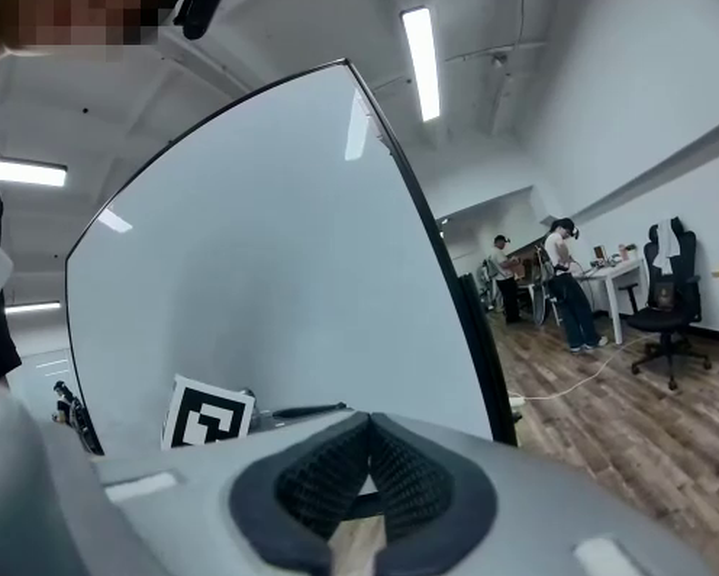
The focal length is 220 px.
Q1. The point at x=334, y=299 or the point at x=479, y=238, farther from camera?
[a] the point at x=334, y=299
[b] the point at x=479, y=238
A1. b

Q2. Estimate the camera's range to the point at x=493, y=128.
[a] 2.54 metres
[b] 9.50 metres
[c] 4.91 metres
[d] 1.32 metres
A2. a

Q3. The point at x=280, y=196 vs the point at x=537, y=414: is the first one farther from the camera?
[a] No
[b] Yes
A3. a

